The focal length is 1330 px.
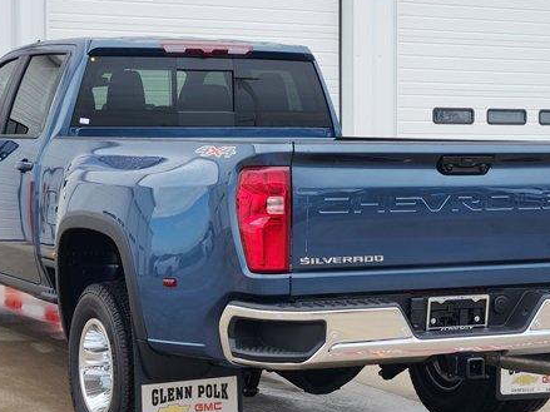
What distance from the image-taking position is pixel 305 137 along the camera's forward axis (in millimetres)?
7575

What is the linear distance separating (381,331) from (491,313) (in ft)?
2.02

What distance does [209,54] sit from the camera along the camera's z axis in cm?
732

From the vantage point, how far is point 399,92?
610 inches

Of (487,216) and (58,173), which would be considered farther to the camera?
(58,173)

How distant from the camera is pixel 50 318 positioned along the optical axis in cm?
972

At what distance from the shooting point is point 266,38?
14692 mm

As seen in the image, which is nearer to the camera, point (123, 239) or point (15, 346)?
point (123, 239)

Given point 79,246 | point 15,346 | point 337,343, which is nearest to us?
point 337,343

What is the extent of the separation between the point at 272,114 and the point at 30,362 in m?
2.12

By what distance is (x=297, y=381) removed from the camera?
5936 millimetres

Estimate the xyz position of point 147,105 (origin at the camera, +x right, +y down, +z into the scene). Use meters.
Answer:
(-0.68, -0.53, 7.08)

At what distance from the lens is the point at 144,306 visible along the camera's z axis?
210 inches

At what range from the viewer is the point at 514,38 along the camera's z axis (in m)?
16.4

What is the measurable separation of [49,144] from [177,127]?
2.50 feet

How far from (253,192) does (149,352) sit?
3.05 feet

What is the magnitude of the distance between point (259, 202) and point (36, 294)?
7.76ft

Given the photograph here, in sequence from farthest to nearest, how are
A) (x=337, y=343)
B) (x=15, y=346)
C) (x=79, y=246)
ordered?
1. (x=15, y=346)
2. (x=79, y=246)
3. (x=337, y=343)

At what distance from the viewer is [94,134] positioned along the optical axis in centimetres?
688

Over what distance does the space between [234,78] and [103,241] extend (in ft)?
5.53

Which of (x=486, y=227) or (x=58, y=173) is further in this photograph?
(x=58, y=173)

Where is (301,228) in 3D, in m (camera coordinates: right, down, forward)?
(0.10, 0.08, 4.95)

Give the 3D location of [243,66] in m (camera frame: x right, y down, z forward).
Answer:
(-0.17, -0.77, 7.41)
